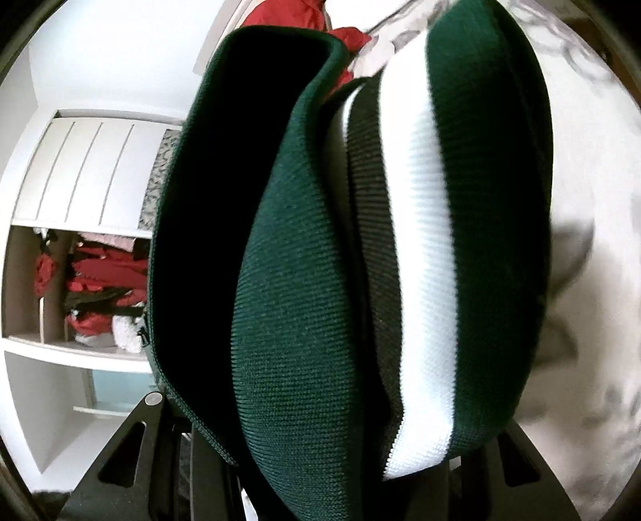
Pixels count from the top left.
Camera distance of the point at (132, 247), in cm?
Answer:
The depth is 142.2 centimeters.
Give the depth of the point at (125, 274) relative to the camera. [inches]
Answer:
About 55.1 inches.
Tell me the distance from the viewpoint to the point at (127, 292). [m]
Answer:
About 1.435 meters from the camera.
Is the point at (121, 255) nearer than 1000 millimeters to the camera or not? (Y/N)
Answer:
N
